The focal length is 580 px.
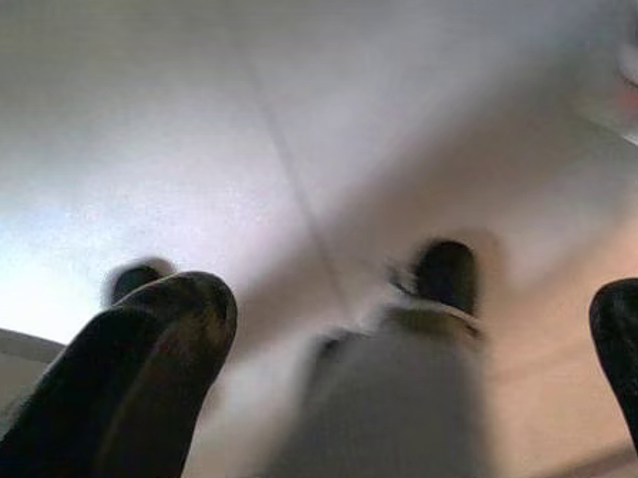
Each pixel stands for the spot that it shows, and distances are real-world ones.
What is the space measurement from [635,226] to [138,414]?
0.590 m

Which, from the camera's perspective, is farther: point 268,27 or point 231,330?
point 268,27

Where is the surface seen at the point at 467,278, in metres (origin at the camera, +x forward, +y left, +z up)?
(0.555, -0.146, -0.038)

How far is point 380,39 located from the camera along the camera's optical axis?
565mm

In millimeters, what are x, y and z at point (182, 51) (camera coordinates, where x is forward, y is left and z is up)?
(596, 137, 190)

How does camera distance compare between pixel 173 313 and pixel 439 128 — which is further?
pixel 439 128

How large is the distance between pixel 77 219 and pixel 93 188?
1.50 inches

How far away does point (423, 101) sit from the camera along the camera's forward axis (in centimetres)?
56.5

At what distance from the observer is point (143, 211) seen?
2.032 feet

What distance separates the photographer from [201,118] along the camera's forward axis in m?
0.601

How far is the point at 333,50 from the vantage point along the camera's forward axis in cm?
57.3

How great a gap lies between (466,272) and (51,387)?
0.518 m

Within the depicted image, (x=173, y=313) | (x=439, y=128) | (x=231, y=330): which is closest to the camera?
(x=173, y=313)

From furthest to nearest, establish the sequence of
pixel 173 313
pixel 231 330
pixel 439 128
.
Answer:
1. pixel 439 128
2. pixel 231 330
3. pixel 173 313

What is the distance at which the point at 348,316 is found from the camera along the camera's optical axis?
1.971 ft

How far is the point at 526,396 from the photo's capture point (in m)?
0.581

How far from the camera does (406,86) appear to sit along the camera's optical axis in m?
0.566

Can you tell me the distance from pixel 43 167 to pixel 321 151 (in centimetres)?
29.5

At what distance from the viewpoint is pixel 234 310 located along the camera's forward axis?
11.1 cm

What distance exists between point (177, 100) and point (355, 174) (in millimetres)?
198

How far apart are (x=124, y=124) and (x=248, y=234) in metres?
0.171

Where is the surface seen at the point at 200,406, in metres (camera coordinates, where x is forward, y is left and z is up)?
(0.094, 0.019, -0.027)

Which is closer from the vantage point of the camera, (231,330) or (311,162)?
(231,330)
